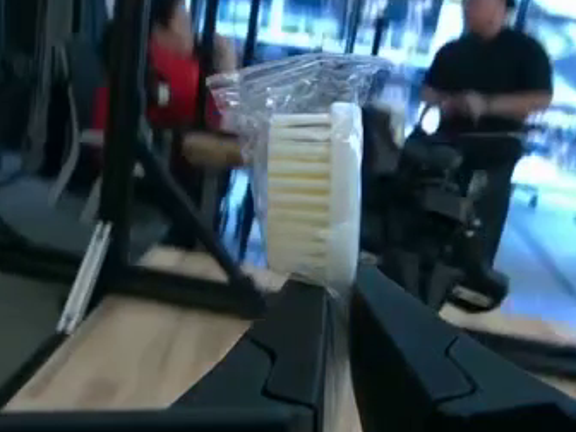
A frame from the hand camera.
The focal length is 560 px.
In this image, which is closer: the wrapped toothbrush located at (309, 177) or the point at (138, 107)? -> The wrapped toothbrush located at (309, 177)
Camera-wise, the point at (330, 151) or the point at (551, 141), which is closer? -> The point at (330, 151)
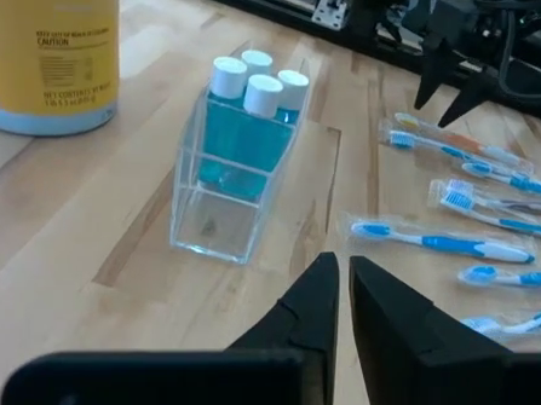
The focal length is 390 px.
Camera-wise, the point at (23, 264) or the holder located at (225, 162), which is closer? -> The point at (23, 264)
